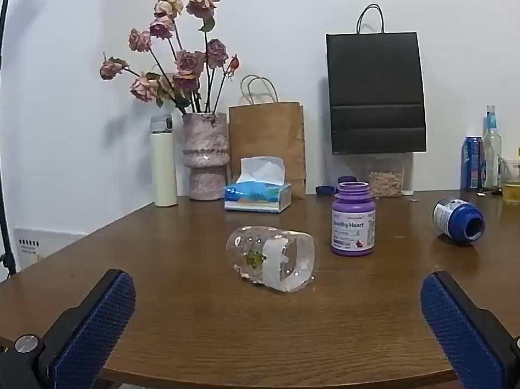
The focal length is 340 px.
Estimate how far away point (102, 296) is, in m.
0.085
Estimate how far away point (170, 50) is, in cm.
97.4
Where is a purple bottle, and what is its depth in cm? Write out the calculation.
Position in the image: (354, 212)
Opposite edges: (352, 255), (354, 182)
Apparent size = sqrt((354 - 352)^2 + (255 - 182)^2) = 73 px
True size ≈ 10.5 cm
Depth = focal length * true size / apparent size = 340 * 10.5 / 73 = 48.9 cm
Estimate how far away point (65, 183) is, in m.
1.065
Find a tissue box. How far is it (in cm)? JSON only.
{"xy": [244, 194], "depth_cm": 76.7}
